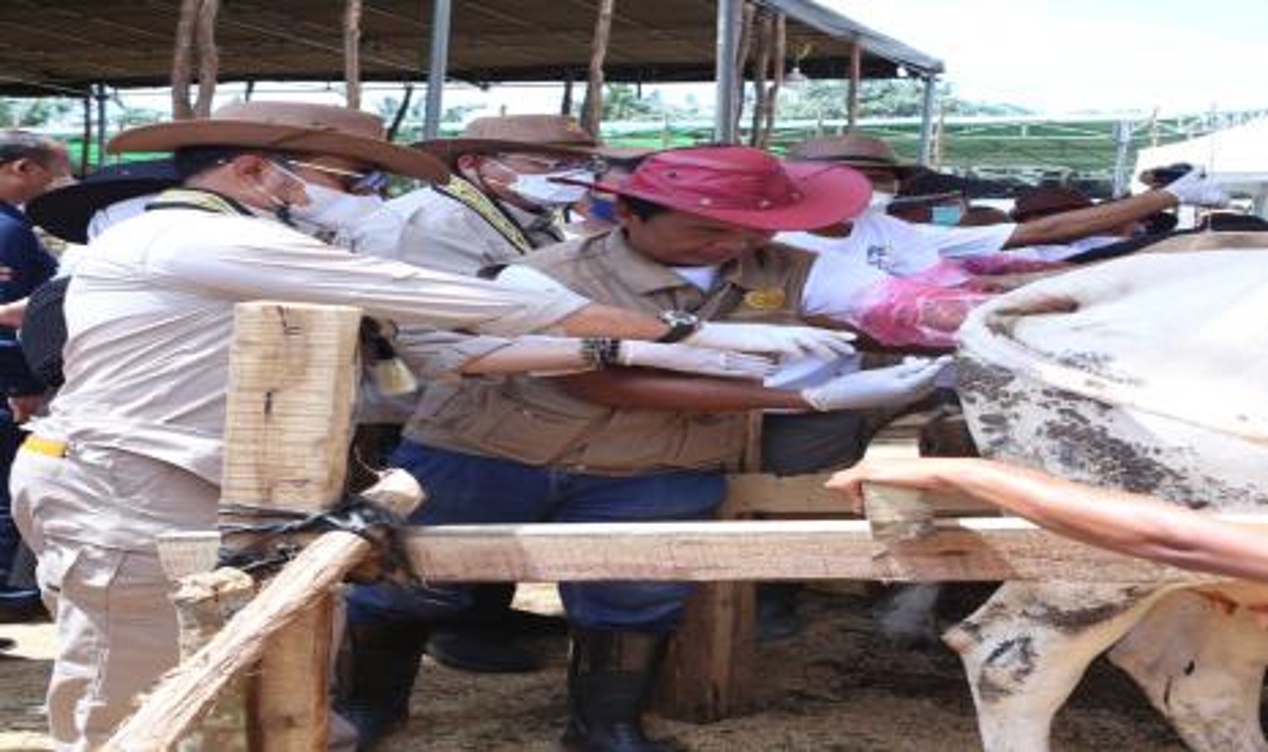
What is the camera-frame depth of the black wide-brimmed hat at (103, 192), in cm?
323.2
